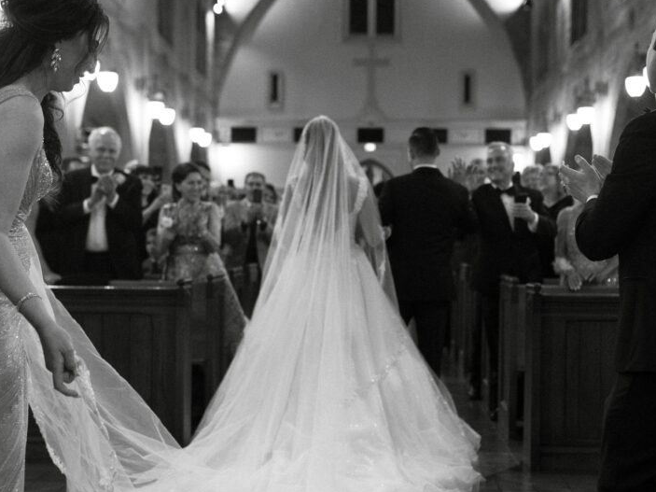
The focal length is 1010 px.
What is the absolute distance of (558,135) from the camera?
70.9 feet

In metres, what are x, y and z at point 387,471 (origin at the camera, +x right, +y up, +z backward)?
(0.25, -0.96, -4.30)

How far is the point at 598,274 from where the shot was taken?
5.95 metres

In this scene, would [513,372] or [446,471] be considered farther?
[513,372]

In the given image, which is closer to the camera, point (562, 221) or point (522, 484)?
point (522, 484)

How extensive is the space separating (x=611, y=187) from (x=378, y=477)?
205cm

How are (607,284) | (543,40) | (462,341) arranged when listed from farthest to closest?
(543,40), (462,341), (607,284)

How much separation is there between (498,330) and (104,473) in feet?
15.9

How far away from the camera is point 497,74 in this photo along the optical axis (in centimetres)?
2683

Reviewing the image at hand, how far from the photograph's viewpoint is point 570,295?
5447 mm

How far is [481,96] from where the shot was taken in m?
26.9

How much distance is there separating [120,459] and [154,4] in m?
17.3

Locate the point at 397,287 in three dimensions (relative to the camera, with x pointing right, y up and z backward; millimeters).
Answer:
(411, -244, -6020)

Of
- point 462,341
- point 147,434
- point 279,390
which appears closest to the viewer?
point 147,434

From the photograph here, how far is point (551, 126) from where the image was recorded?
2265 cm

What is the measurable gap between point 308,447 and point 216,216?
2.70 metres

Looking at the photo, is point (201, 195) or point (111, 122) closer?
point (201, 195)

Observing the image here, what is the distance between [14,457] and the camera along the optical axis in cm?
217

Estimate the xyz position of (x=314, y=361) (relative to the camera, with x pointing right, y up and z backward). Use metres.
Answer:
(-0.06, -0.52, -4.52)

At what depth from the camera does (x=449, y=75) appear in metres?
27.0

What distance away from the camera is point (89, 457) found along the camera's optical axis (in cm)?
255

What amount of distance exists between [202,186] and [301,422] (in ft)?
8.31

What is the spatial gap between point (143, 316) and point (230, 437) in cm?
133
